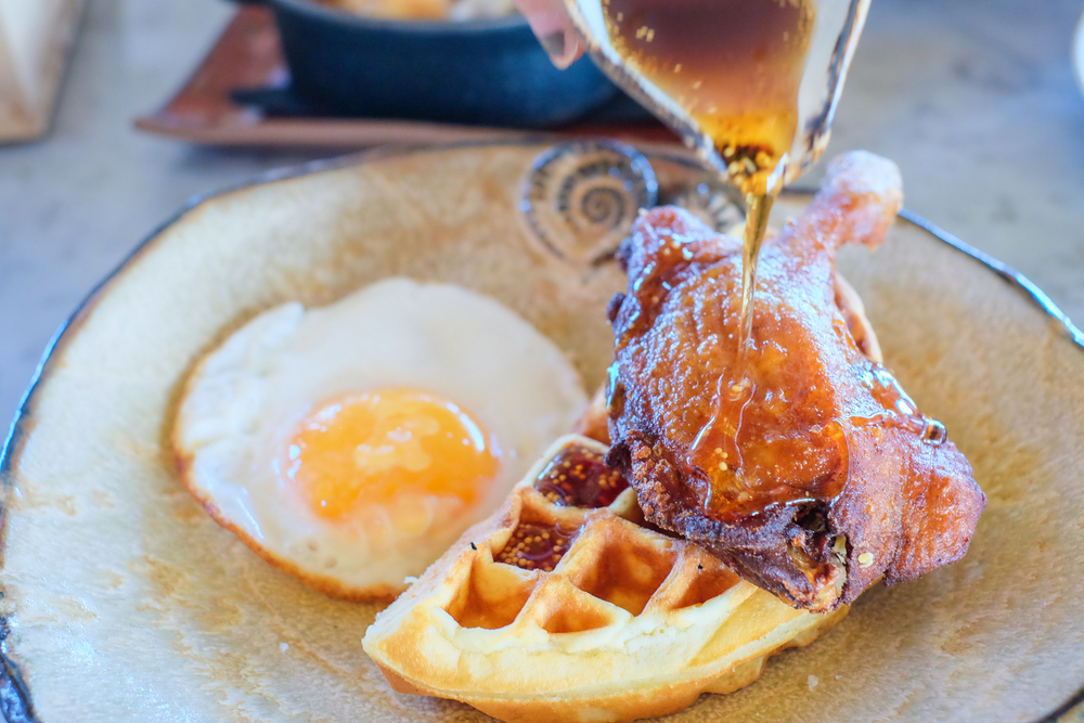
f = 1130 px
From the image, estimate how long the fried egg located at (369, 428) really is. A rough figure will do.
10 cm
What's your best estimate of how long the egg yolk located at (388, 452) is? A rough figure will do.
5 cm
